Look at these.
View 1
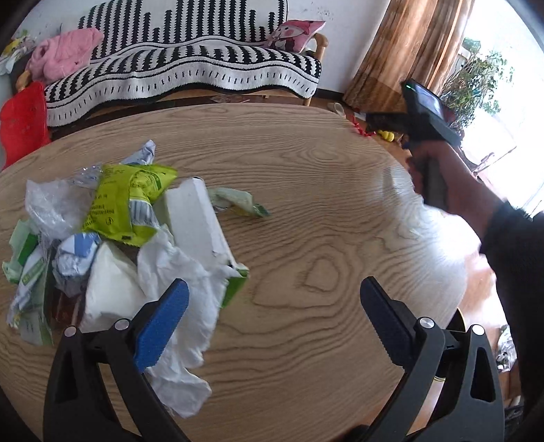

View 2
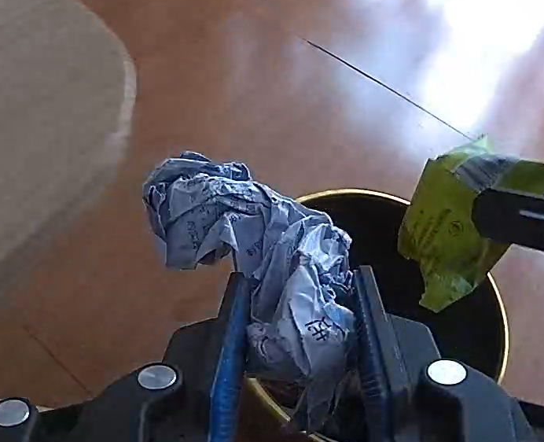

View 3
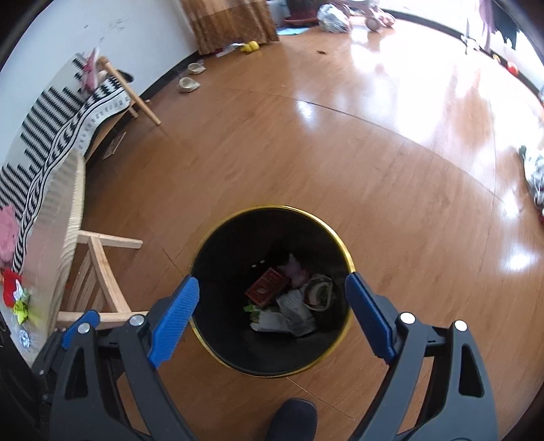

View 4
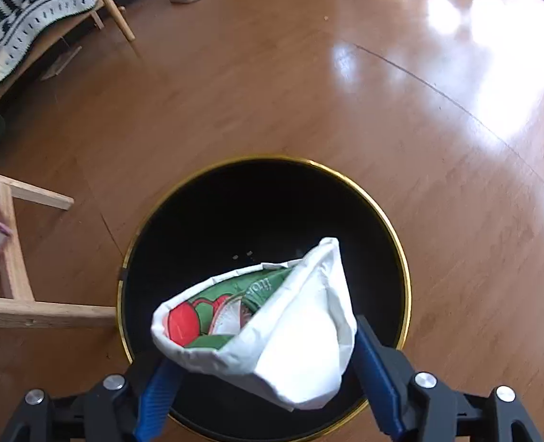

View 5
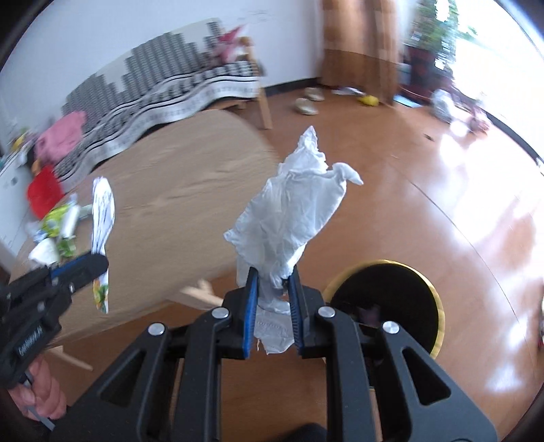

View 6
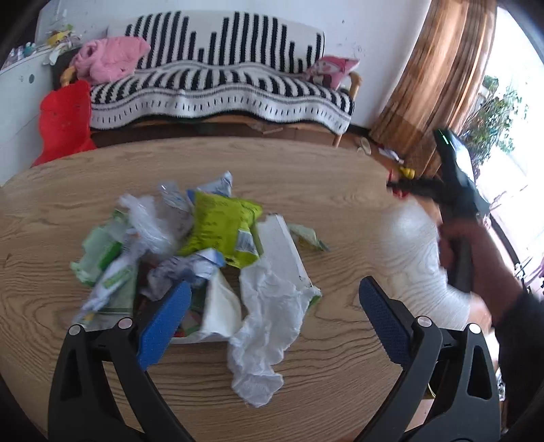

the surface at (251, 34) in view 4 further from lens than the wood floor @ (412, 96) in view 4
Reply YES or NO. YES.
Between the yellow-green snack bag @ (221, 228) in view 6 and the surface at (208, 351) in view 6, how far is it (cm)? Approximately 12.0 cm.
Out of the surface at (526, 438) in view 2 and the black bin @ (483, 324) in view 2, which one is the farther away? The black bin @ (483, 324) in view 2, by depth.
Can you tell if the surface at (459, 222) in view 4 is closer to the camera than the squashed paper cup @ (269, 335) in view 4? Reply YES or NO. NO.
